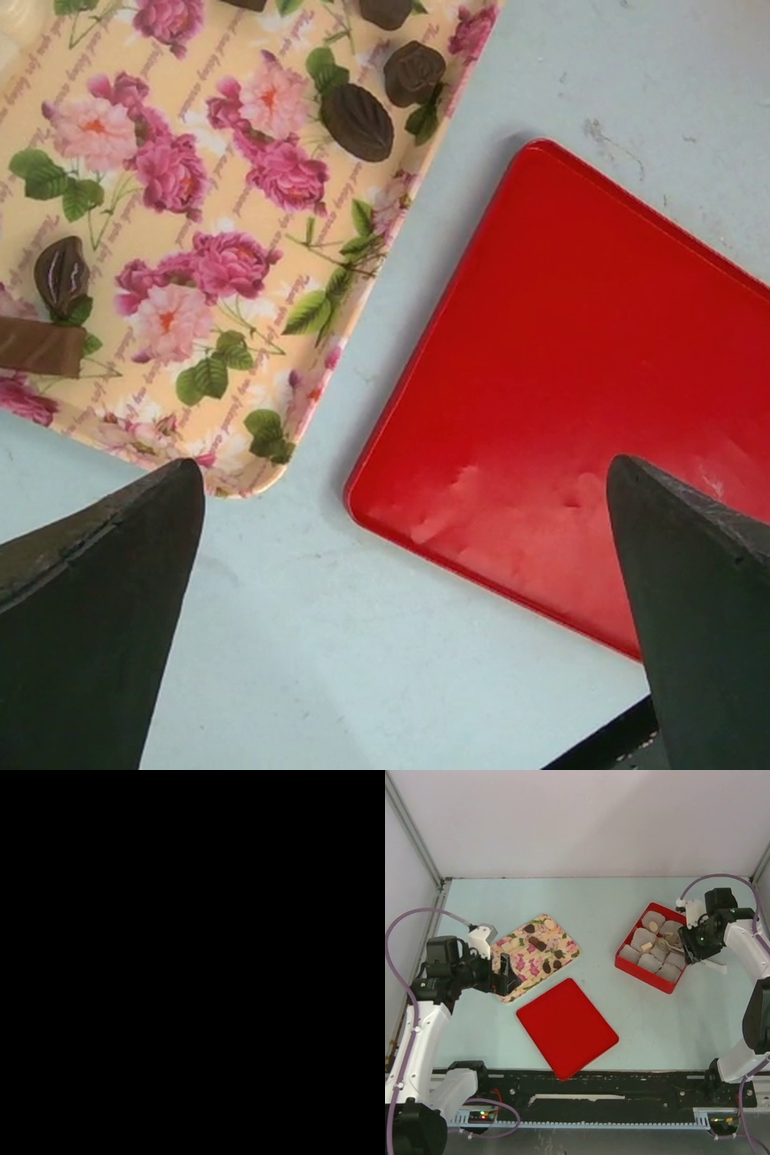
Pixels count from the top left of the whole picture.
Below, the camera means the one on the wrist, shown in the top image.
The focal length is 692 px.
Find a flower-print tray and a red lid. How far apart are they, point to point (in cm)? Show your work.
Flower-print tray: pixel (131, 211), depth ≈ 28.5 cm
Red lid: pixel (627, 418), depth ≈ 34.3 cm
Offset across the image ≈ 24.1 cm
Depth offset = 34.3 - 28.5 = 5.8 cm
Total distance = sqrt(offset across the image^2 + depth offset^2) = sqrt(24.1^2 + 5.8^2) = 24.8 cm
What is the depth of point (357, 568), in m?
0.31
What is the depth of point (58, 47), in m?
0.28
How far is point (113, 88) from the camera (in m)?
0.28
